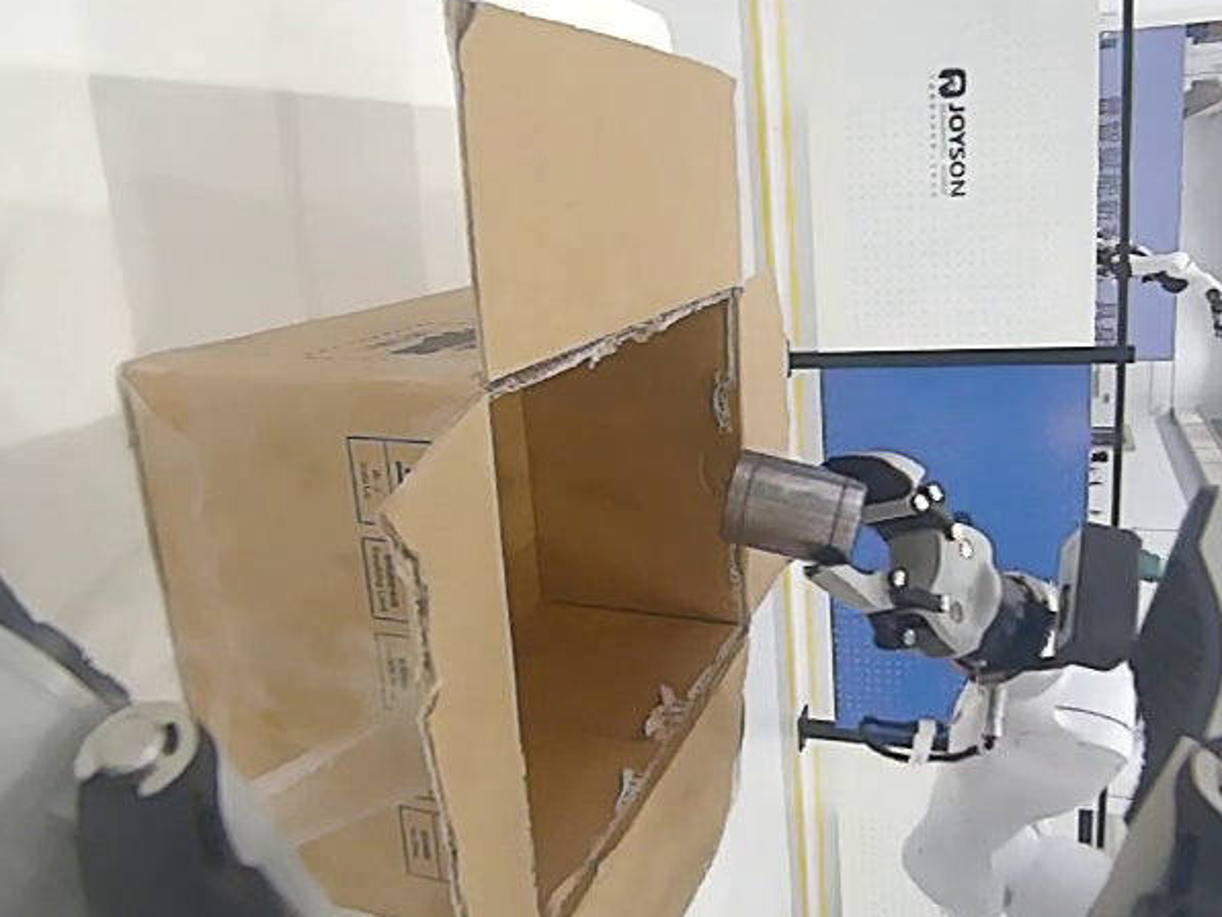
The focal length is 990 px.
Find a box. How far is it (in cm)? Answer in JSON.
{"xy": [456, 583], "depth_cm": 31.9}
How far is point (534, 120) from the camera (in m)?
0.324
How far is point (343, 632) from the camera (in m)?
0.367
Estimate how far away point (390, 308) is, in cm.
49.7
